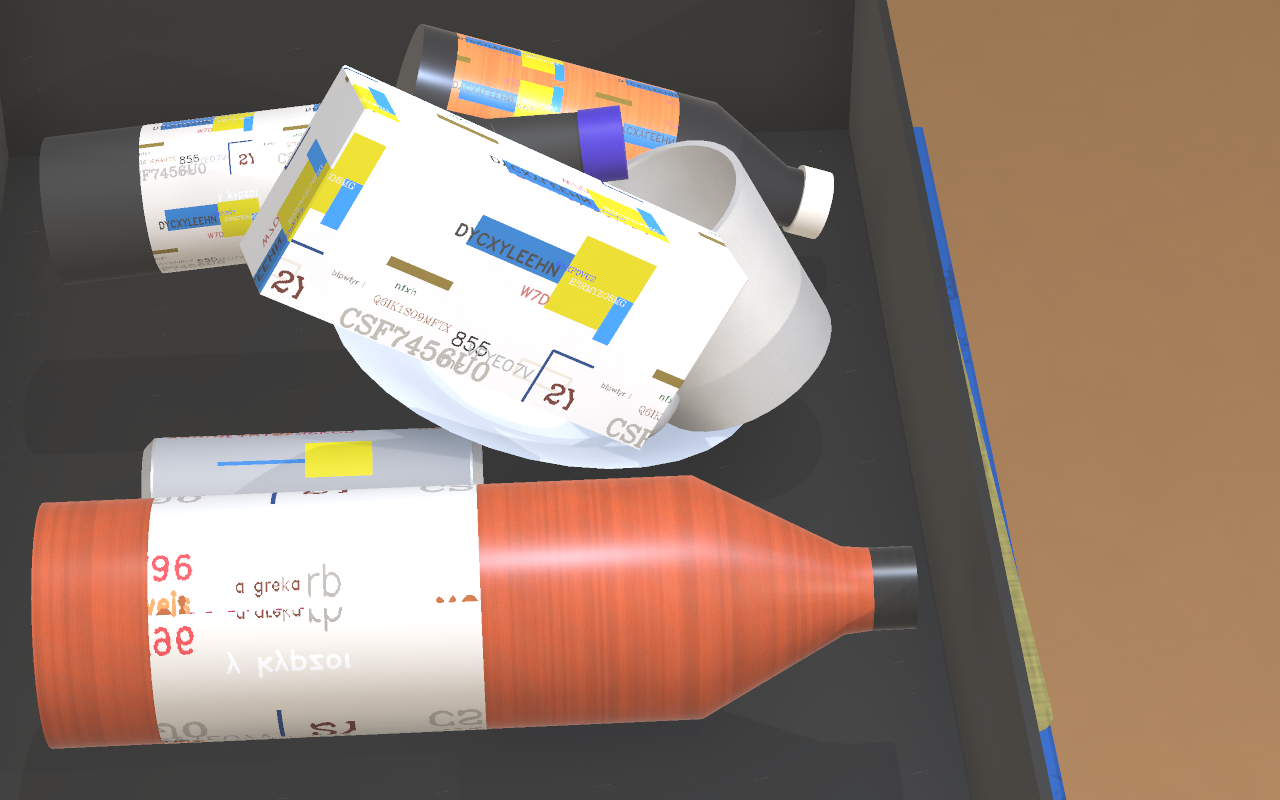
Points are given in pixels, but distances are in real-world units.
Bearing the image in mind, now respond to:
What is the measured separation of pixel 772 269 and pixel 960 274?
140.7 centimetres

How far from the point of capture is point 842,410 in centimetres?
146.7

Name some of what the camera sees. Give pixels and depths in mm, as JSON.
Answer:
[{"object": "bottle", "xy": [431, 608], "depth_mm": 1201}]

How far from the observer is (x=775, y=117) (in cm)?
161.8

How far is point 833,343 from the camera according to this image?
150.2 cm

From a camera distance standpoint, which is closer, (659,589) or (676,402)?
(659,589)

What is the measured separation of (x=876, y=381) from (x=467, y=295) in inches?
10.61

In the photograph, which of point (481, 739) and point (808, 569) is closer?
point (808, 569)

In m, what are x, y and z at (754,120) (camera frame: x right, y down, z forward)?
(0.054, -0.131, 1.618)

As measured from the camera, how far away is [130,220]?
1370mm

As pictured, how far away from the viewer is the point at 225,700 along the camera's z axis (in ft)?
3.959

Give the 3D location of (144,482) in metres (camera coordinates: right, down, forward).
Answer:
(-0.194, 0.032, 1.357)

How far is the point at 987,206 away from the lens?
2.833m

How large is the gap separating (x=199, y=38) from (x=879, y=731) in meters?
0.482

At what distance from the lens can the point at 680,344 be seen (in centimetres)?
130.7

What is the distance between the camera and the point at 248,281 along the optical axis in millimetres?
1534

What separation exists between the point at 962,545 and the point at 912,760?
0.279 ft

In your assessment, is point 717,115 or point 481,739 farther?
point 717,115
